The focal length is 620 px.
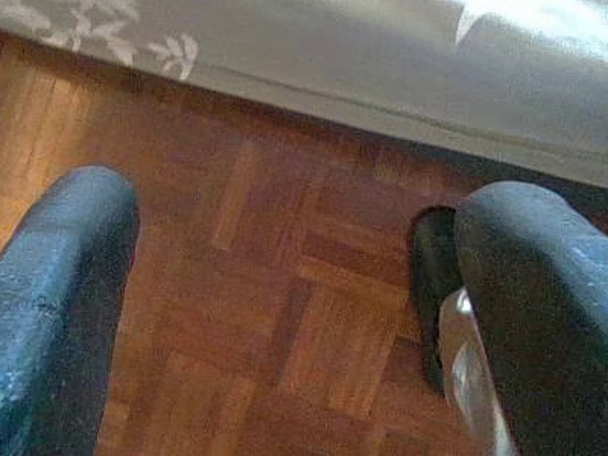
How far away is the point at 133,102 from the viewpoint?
66.2cm

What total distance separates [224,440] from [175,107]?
386mm

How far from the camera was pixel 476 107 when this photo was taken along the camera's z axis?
1.101 feet

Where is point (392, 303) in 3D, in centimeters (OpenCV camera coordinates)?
(9.5, 8.2, 69.3)

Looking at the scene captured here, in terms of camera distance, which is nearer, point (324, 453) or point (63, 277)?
point (63, 277)

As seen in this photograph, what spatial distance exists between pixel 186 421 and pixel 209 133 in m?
0.337

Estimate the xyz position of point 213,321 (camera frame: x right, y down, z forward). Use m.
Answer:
(-0.105, 0.106, 0.705)

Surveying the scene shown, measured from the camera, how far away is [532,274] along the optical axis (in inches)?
3.22

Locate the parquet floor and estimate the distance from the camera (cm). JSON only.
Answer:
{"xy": [222, 313], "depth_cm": 70.3}

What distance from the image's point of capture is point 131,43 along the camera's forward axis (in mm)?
422

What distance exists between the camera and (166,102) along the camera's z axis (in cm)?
66.1

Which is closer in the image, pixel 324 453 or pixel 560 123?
pixel 560 123

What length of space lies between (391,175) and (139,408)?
0.399 metres

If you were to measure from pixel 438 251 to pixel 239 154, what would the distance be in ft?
0.775

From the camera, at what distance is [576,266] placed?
75 millimetres

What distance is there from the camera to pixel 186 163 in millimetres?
672

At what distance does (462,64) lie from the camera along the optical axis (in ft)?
0.962

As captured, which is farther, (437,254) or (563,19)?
(437,254)
